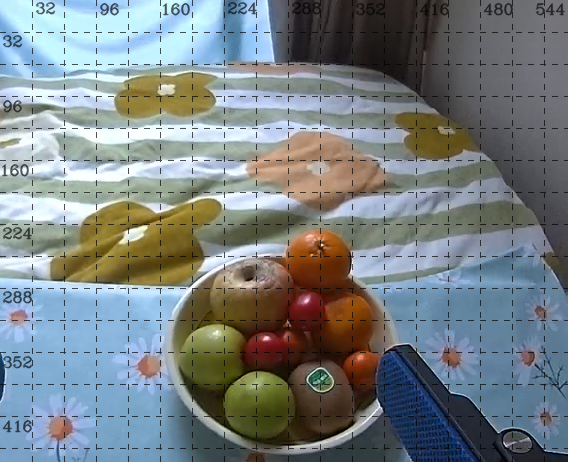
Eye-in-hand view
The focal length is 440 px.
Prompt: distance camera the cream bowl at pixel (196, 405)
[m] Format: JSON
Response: {"value_m": 0.308}

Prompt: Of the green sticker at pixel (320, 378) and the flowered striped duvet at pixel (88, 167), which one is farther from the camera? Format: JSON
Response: {"value": "flowered striped duvet"}

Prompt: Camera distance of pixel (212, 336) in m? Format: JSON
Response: {"value_m": 0.333}

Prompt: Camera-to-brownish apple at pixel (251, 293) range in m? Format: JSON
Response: {"value_m": 0.353}

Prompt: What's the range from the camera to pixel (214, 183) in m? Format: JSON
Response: {"value_m": 0.863}

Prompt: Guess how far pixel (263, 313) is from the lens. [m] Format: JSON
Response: {"value_m": 0.353}

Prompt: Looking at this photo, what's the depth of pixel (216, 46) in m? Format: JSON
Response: {"value_m": 1.507}

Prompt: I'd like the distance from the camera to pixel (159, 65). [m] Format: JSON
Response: {"value_m": 1.249}

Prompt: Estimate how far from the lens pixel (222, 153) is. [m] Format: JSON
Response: {"value_m": 0.942}

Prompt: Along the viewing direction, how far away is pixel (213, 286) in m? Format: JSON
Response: {"value_m": 0.374}

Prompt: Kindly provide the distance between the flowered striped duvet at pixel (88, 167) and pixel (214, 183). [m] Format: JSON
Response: {"value_m": 0.279}

